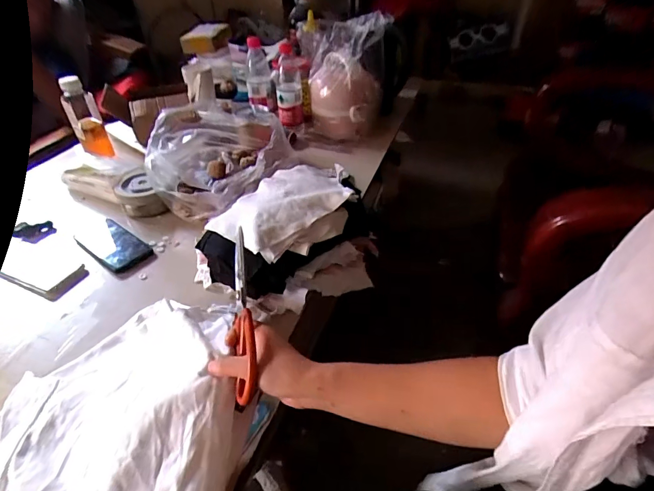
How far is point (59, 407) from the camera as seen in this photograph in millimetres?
450

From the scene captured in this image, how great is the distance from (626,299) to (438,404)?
0.179m

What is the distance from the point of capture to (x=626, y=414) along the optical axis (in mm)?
218

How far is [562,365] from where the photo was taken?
0.916ft

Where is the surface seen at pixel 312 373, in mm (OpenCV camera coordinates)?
(-15, 127, 387)

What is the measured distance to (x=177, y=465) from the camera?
1.271ft

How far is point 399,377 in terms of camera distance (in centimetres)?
38.3

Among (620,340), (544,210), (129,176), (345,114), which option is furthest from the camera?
(345,114)

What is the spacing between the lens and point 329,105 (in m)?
0.894

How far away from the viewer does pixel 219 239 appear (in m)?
0.582

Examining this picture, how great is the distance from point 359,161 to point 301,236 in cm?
42.3

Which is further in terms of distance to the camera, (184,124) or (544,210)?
(184,124)

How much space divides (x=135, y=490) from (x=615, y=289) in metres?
0.438

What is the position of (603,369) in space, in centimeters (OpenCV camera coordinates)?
(17.7, 8.0, 25.1)

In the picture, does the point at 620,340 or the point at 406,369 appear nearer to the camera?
the point at 620,340

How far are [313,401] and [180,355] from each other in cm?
16.5

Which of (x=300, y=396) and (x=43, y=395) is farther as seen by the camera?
(x=43, y=395)

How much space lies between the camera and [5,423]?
1.474ft

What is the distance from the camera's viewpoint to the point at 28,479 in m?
0.396

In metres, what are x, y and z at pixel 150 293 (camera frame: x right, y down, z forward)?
(-0.273, 0.074, 0.604)

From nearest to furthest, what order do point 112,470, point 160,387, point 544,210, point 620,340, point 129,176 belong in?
point 620,340 → point 112,470 → point 160,387 → point 544,210 → point 129,176

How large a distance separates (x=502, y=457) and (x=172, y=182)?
0.620m

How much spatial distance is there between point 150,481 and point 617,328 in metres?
0.416
